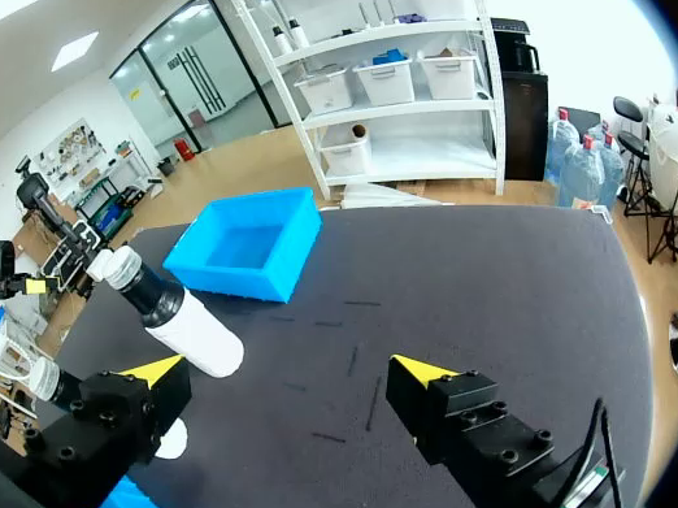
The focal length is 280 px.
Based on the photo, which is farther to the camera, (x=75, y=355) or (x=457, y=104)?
(x=457, y=104)

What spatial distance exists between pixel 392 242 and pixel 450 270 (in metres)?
0.09

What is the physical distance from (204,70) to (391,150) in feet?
10.19

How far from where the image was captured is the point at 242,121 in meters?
3.47

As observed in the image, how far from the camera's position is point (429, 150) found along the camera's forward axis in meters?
1.61

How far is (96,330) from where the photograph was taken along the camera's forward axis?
443mm

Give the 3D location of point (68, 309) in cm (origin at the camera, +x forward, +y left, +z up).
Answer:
(204.7, 323.4, -65.4)

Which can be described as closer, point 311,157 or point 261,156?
point 311,157

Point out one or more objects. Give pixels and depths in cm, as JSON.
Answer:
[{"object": "bottle", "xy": [175, 318], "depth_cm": 22.5}]

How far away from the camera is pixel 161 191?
10.914ft

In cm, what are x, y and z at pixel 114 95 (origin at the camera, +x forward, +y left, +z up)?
(301.9, 379.6, 293.8)

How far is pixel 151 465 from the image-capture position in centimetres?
21.5

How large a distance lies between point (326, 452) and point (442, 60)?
1395 mm

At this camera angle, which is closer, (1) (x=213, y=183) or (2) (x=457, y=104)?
(2) (x=457, y=104)

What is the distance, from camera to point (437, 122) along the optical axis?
1617 millimetres

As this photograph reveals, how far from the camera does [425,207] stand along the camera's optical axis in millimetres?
416

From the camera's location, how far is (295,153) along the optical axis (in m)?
2.62

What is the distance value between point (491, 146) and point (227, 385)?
73.28 inches
